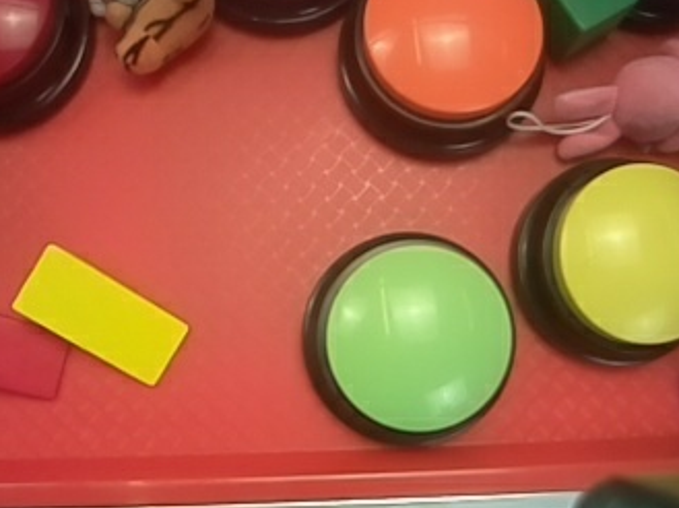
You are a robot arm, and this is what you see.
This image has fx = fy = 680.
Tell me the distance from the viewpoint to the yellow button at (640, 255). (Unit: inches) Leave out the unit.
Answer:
10.4
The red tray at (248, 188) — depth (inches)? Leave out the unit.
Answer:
11.6
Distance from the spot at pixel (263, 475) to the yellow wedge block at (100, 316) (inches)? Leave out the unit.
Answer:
3.6
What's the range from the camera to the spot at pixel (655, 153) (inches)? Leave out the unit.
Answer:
12.0
